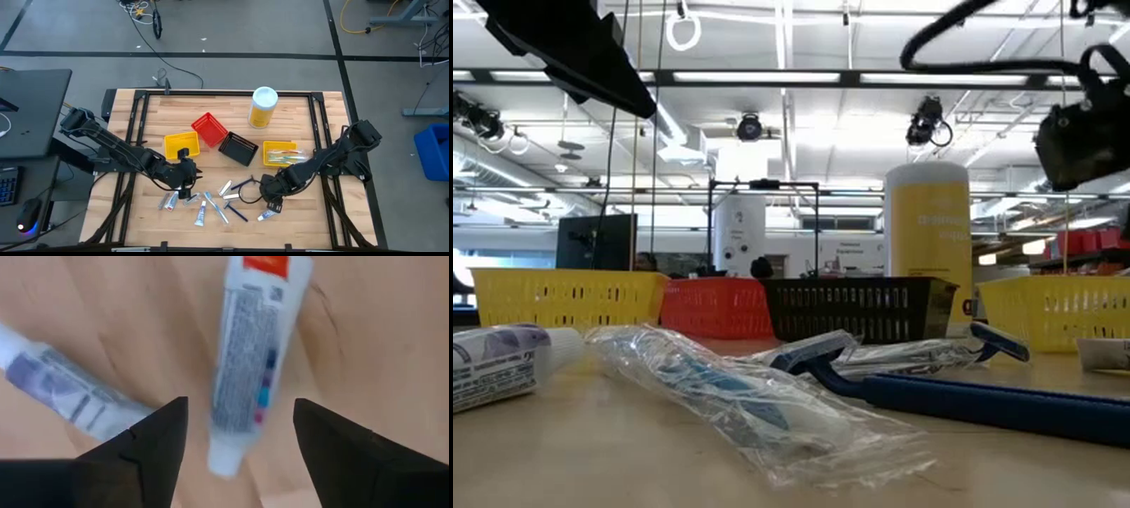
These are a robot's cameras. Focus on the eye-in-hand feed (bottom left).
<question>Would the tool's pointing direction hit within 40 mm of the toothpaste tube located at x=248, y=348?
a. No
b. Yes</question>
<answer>b.</answer>
